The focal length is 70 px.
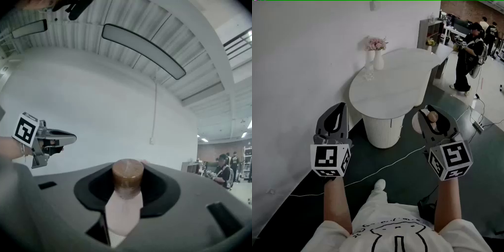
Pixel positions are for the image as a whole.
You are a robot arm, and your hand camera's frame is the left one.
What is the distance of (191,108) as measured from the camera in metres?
1.906

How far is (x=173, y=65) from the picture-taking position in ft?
2.332

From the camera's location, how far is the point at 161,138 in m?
1.189

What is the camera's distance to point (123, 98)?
104.5 centimetres

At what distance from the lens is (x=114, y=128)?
36.07 inches

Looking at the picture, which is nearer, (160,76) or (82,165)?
(82,165)

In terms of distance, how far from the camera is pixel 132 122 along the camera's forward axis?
1.028 meters

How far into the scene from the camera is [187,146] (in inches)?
59.40

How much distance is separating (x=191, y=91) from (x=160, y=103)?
100.6cm

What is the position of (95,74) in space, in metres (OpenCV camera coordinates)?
(-0.467, -0.775, 0.940)

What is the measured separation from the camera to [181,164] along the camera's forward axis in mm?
1334

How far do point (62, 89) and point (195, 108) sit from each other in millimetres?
3279

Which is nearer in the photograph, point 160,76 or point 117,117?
point 117,117

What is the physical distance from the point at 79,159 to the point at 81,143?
0.173m

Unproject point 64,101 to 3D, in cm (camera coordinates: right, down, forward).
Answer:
(-74.9, -28.5, 72.5)

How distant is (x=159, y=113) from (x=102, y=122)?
99.0cm

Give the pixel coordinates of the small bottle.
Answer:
(127, 179)

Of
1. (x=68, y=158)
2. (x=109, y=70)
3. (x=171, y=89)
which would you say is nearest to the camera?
(x=68, y=158)
